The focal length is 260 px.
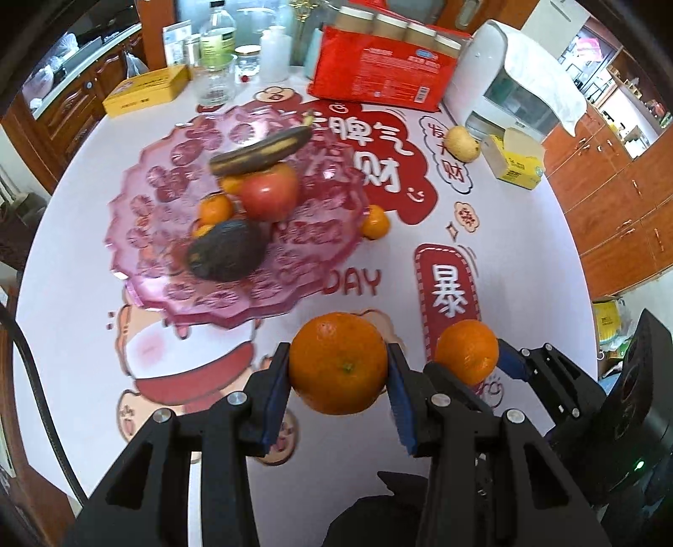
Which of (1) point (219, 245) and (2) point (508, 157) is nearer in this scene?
(1) point (219, 245)

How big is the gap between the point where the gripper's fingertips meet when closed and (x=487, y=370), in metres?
0.098

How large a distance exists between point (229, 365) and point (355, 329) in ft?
0.597

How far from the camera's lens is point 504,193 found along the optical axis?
41.4 cm

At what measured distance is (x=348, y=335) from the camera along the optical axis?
100 mm

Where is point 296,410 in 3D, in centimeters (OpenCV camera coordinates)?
(-3.8, 12.2, 23.2)

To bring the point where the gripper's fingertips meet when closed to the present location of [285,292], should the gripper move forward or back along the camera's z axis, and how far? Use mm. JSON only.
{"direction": "forward", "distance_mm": 73}

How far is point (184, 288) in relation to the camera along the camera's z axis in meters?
0.206

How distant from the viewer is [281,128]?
27.3 cm

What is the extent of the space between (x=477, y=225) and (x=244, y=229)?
34.4 cm

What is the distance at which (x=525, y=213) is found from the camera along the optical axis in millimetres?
412

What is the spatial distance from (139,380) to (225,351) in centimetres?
10.9

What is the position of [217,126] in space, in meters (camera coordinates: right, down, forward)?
(-0.150, -0.203, 0.258)

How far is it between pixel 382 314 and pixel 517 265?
0.274 metres

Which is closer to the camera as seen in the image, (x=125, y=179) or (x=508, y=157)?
(x=125, y=179)

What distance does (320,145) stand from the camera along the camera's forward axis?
0.884ft

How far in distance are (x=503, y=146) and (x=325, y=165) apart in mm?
406

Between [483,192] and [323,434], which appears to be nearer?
[323,434]

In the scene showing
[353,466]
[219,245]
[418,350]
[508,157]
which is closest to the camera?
[219,245]

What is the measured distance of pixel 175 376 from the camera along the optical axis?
21.5 cm

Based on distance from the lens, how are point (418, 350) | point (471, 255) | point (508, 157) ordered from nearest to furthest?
1. point (418, 350)
2. point (471, 255)
3. point (508, 157)

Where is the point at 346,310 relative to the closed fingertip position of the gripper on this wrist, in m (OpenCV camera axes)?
(0.012, -0.008, 0.144)

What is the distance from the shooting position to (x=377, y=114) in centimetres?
40.8

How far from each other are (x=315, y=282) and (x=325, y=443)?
16.3cm

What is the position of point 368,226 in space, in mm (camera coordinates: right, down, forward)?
(37, -66, 282)

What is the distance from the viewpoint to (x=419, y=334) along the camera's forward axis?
0.282 m

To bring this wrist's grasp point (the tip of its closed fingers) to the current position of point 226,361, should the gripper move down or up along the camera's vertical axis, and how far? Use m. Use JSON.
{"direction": "down", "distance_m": 0.041}
